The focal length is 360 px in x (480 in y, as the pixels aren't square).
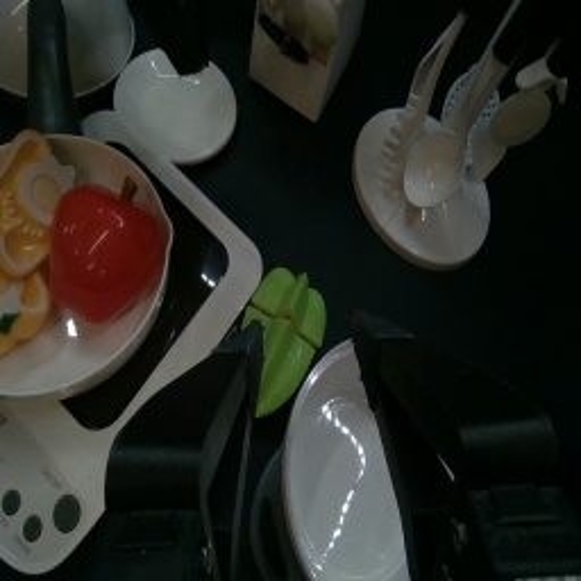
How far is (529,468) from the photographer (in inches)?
2.78

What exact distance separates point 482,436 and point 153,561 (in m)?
0.07

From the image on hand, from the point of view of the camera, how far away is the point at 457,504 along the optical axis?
0.07 m

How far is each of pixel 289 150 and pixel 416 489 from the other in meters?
0.26

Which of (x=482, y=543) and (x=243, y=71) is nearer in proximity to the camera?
(x=482, y=543)

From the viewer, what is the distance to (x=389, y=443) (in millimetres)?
114

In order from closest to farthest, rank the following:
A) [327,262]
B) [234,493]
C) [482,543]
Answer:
[482,543]
[234,493]
[327,262]

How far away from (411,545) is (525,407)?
0.152 feet

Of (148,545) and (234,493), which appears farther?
(234,493)

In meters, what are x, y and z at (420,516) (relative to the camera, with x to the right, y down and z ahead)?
(0.036, 0.048, 0.100)

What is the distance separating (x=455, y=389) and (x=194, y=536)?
0.06m

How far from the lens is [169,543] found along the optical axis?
0.07m

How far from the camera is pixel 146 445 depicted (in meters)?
0.07

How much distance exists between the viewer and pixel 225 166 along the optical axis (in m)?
0.30

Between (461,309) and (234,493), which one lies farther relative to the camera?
(461,309)

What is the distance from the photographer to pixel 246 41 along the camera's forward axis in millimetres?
368

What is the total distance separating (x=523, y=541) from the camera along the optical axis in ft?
0.21

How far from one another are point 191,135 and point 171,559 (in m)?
0.28

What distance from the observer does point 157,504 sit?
7.0 centimetres

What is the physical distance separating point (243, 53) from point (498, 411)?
360 millimetres

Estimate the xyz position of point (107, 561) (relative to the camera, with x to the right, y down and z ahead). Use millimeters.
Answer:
(-34, 38, 65)

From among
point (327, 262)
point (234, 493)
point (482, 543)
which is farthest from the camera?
point (327, 262)

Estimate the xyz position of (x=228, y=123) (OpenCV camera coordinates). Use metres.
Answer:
(-0.056, -0.108, 0.311)
